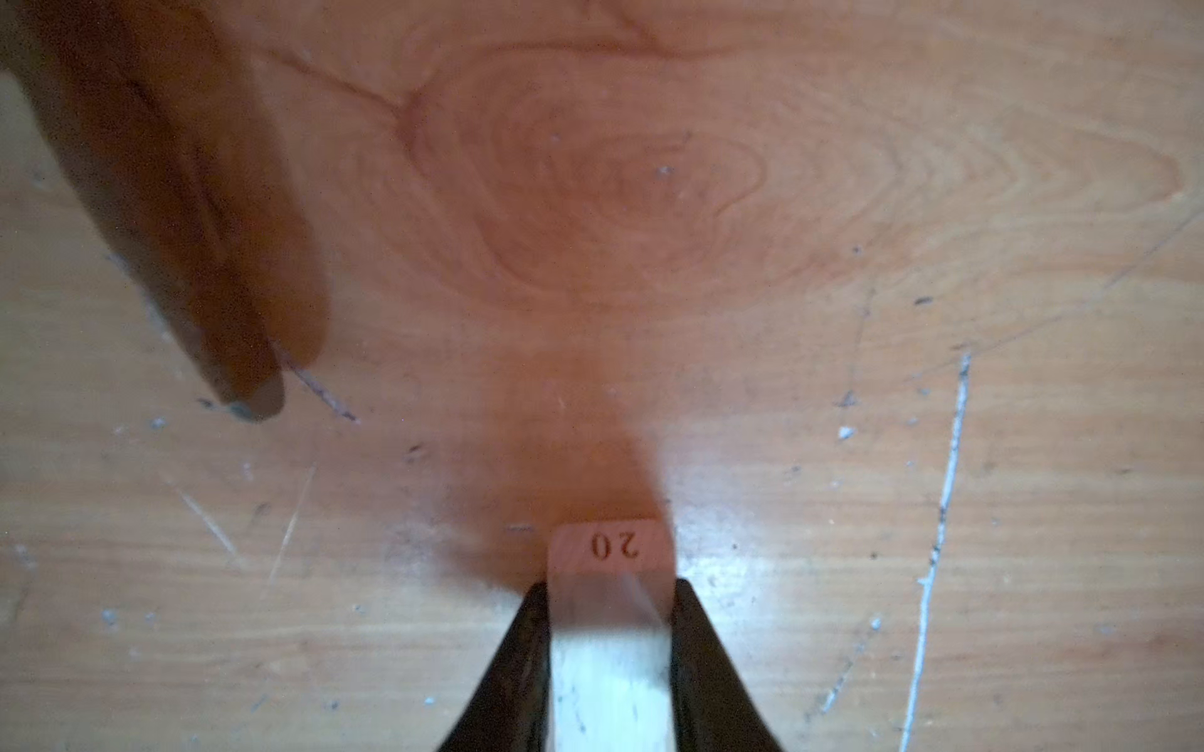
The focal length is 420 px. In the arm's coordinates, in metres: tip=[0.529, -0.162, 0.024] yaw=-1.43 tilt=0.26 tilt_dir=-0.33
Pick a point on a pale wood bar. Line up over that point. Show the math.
Pale wood bar: at (609, 547)
Going straight down, the gripper lands at: (609, 601)
Offset right in the picture ≈ -0.001 m
Offset up in the picture ≈ 0.017 m
Picture right, in the arm's axes = (cos(yaw), sin(yaw)) = (cos(-1.43), sin(-1.43)) = (0.140, -0.990)
Picture up, in the arm's axes = (-sin(yaw), cos(yaw)) = (0.990, 0.140)
Move = offset right * picture right + offset up * picture up = -0.001 * (0.140, -0.990) + 0.017 * (0.990, 0.140) = (0.017, 0.003) m
Goal = tip + move = (0.529, -0.162) + (0.017, 0.003) = (0.546, -0.159) m
Distance to move = sqrt(0.017^2 + 0.003^2) = 0.017 m
Lined up before moving (within 0.02 m)? 0.017 < 0.02, so yes
